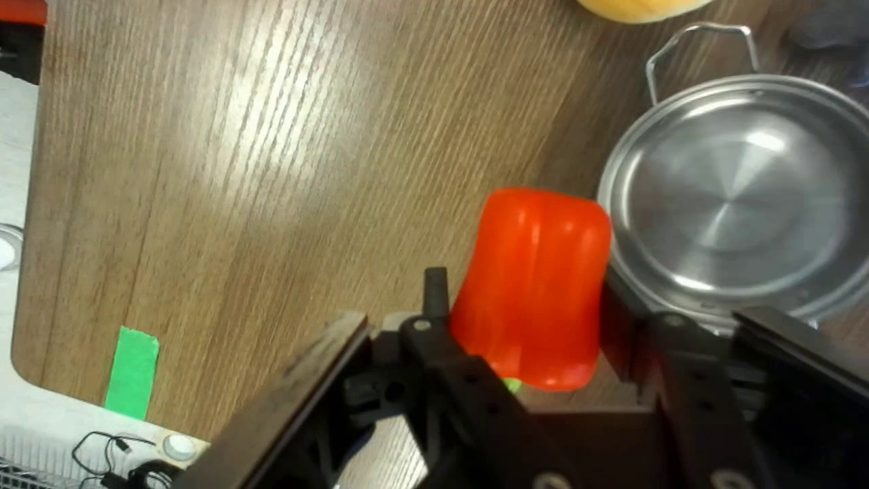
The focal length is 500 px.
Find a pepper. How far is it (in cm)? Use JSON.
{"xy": [536, 272], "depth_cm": 14.8}
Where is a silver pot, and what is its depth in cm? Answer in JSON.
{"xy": [733, 203], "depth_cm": 23.5}
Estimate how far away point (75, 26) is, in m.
0.220
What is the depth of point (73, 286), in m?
0.264
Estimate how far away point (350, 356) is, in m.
0.110
